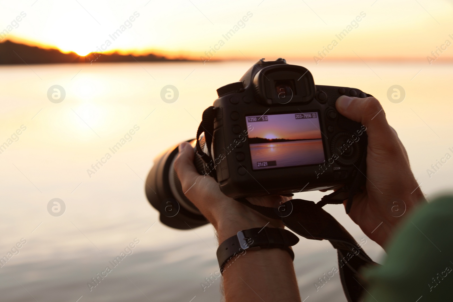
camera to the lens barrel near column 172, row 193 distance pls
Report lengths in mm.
about 598 millimeters

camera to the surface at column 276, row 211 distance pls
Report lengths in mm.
about 477 millimeters

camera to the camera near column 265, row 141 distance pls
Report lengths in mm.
about 464 millimeters

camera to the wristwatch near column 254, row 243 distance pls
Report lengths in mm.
about 442 millimeters

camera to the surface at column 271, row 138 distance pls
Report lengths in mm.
about 464 millimeters

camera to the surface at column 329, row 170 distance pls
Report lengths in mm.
about 474 millimeters

